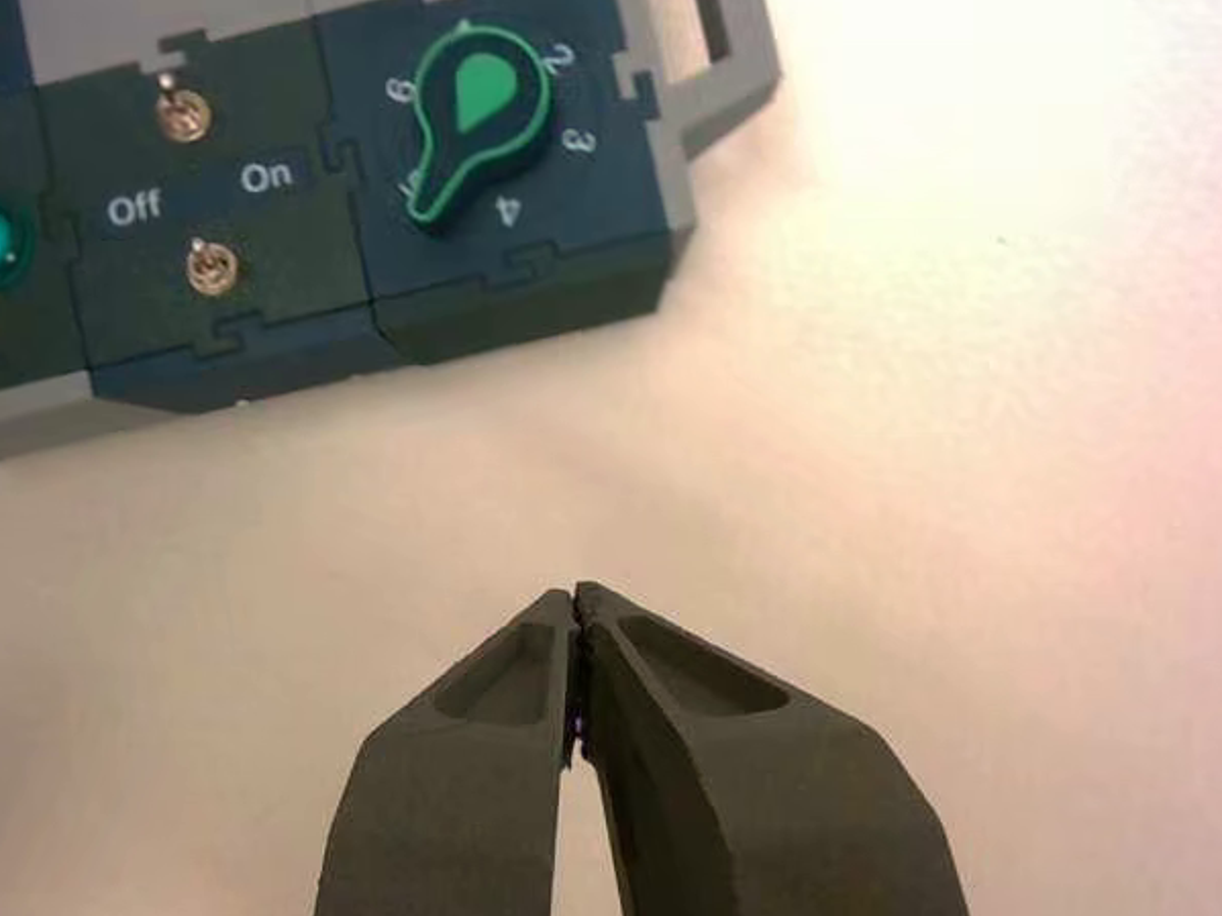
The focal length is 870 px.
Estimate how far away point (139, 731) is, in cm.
37.2
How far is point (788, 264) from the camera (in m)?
0.364
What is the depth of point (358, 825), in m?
0.071
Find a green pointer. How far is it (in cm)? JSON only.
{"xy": [480, 80], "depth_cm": 26.5}
